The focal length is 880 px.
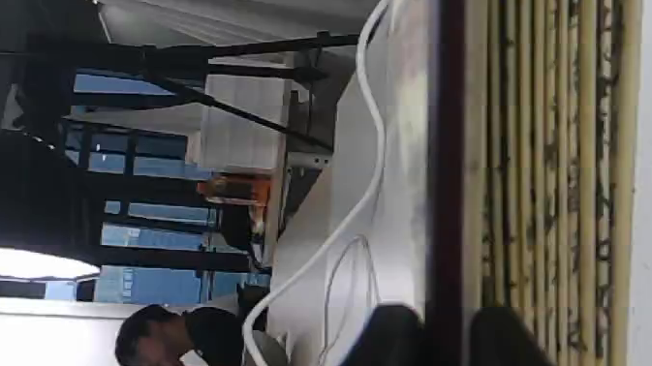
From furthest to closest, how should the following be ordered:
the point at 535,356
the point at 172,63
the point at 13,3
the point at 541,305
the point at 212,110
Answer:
the point at 13,3 → the point at 212,110 → the point at 172,63 → the point at 541,305 → the point at 535,356

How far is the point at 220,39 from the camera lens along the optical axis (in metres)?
2.748

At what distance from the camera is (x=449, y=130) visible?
105mm

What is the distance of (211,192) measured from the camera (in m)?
3.294

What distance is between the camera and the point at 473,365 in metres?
0.103

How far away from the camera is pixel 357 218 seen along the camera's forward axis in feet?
2.913

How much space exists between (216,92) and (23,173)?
136.4 centimetres

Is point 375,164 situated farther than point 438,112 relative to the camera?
Yes

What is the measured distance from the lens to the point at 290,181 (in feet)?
9.571

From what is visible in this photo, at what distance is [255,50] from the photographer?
2.478 metres

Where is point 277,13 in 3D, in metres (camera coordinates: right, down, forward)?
(-0.145, -0.517, 2.703)

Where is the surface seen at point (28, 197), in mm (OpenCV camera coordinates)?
(-1161, 53, 3689)

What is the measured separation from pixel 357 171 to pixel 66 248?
9.668 feet

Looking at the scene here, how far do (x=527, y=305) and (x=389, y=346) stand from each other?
0.155ft

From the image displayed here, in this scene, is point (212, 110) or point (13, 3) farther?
point (13, 3)

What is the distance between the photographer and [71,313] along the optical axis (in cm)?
378.7

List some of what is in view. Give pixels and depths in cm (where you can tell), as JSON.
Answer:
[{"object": "person", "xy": [151, 338], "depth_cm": 316.5}, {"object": "stacked pleats", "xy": [559, 100]}]

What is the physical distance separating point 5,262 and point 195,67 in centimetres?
157.9
